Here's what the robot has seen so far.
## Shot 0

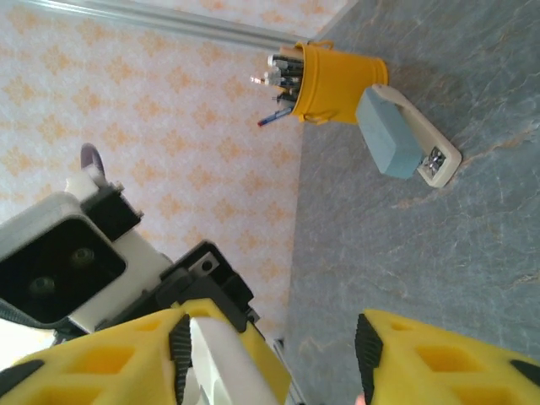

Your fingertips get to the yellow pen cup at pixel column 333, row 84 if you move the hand 7.4 centimetres to the right, 2.2 centimetres up and 35.9 centimetres forward.
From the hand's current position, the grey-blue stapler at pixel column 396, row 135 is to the right.
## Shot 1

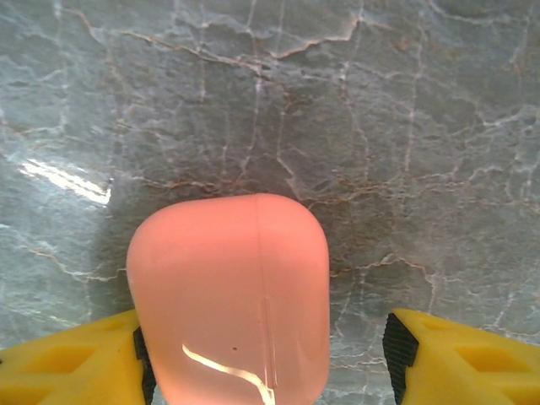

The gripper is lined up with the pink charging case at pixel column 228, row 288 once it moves 1.0 centimetres to the left and 2.6 centimetres up.
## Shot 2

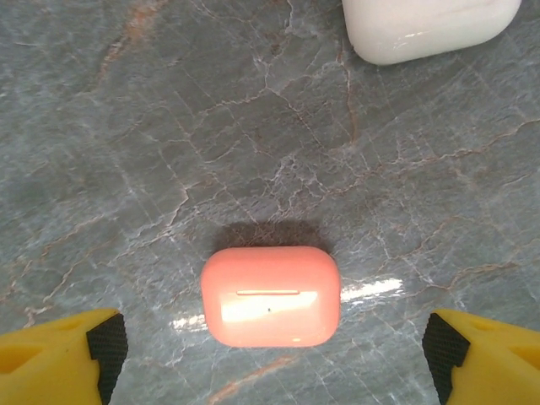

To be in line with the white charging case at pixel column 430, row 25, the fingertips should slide 5.4 centimetres to the right.
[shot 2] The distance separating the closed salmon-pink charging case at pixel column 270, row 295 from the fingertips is 3.9 centimetres.
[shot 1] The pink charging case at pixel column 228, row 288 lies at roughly 6.8 centimetres from the camera.
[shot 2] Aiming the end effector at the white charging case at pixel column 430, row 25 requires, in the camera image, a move up.
